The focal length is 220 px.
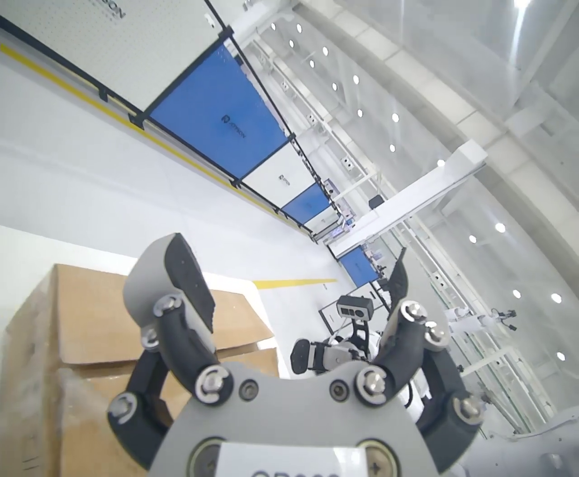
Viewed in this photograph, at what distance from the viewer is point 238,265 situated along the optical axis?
1980 mm

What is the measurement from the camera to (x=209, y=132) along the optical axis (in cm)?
232.2

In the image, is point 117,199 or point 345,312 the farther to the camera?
point 117,199

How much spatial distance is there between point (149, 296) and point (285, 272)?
288.7cm

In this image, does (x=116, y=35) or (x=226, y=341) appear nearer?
(x=226, y=341)

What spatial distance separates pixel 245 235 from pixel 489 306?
6673mm

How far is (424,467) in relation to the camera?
0.152 ft

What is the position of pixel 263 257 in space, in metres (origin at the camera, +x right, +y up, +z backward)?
(-0.384, -0.231, -2.587)

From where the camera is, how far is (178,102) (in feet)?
6.347

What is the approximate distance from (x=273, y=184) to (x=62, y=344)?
3614 millimetres

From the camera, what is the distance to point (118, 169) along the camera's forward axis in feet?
4.528

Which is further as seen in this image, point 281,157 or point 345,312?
point 281,157

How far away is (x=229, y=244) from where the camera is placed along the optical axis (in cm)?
207.7

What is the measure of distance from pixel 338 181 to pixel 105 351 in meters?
6.695

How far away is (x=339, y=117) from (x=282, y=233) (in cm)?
479.2

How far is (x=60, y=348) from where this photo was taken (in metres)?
0.153

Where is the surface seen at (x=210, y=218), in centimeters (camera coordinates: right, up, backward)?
(-81.1, 18.8, -205.2)

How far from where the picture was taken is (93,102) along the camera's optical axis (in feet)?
4.986

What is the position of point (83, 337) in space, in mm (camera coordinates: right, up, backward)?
(-182, -85, -173)

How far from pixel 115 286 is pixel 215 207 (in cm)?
217.2

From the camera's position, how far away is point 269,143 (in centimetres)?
287.1

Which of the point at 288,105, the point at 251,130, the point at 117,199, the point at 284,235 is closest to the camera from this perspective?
the point at 117,199

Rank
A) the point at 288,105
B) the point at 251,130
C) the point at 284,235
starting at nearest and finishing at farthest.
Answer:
the point at 251,130
the point at 284,235
the point at 288,105
